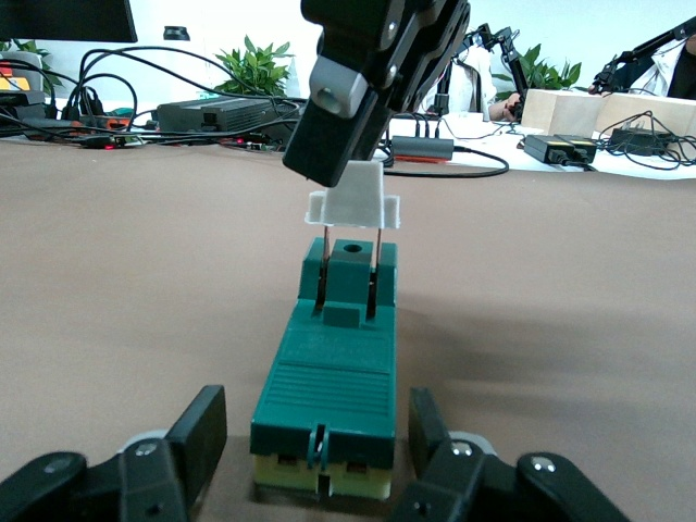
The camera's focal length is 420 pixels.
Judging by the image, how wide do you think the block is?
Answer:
4.3 centimetres.
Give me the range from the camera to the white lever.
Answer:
17.9 centimetres.
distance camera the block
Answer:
14.6 centimetres.
